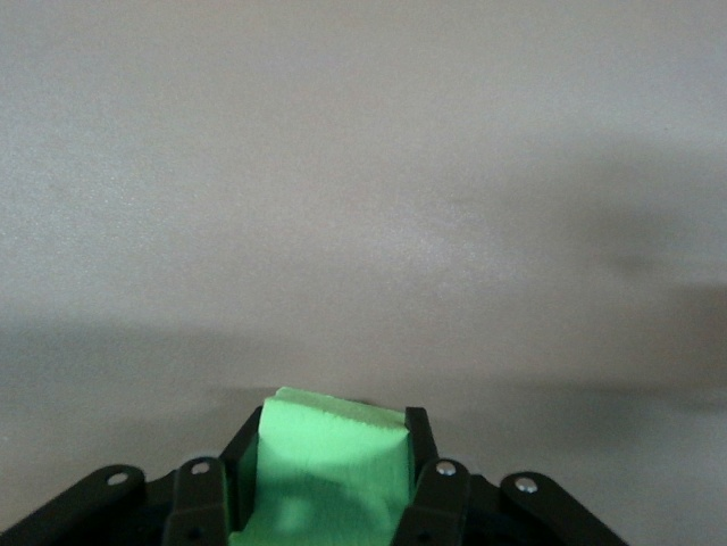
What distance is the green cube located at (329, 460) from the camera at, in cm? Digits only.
13.0
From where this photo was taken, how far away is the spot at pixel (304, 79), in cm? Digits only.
19.4
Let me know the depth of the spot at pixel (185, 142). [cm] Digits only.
18.7
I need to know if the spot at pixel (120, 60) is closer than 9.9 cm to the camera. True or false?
false
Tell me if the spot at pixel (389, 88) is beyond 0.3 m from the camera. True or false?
false
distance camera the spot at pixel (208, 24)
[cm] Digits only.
19.0
